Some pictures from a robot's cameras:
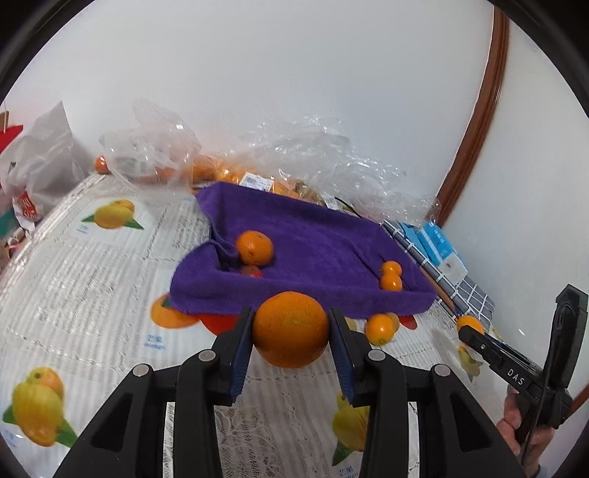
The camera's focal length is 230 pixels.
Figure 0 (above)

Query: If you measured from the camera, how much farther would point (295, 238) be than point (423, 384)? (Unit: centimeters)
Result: 27.3cm
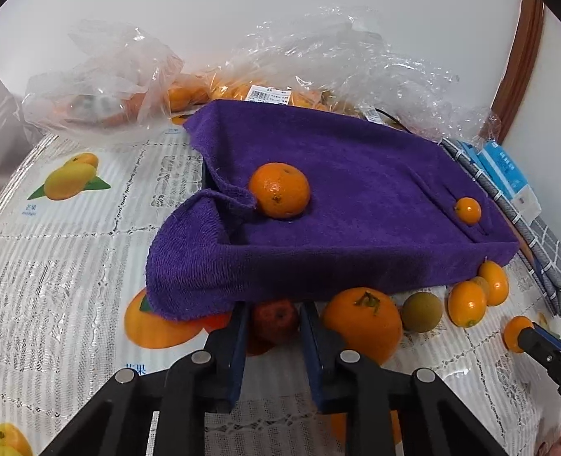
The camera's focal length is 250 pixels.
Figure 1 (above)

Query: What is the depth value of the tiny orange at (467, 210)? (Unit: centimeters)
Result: 22.0cm
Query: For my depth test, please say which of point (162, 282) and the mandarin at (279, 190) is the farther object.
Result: the mandarin at (279, 190)
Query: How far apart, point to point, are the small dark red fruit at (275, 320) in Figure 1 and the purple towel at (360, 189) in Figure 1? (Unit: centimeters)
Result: 16.3cm
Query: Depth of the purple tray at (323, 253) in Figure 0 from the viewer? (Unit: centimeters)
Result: 33.2cm
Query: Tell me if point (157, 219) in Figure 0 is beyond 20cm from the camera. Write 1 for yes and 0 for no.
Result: 1
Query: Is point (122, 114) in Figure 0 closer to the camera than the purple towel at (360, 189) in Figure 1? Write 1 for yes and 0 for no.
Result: 0
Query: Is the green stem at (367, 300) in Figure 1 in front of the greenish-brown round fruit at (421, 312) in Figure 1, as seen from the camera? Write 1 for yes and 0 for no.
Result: 1
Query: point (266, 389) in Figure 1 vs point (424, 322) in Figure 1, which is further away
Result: point (424, 322) in Figure 1
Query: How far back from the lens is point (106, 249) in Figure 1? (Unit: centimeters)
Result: 13.5cm
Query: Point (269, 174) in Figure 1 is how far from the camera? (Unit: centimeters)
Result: 16.3cm
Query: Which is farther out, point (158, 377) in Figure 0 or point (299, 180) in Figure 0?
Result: point (299, 180) in Figure 0
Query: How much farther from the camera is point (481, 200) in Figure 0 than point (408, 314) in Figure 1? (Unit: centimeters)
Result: 41.3cm
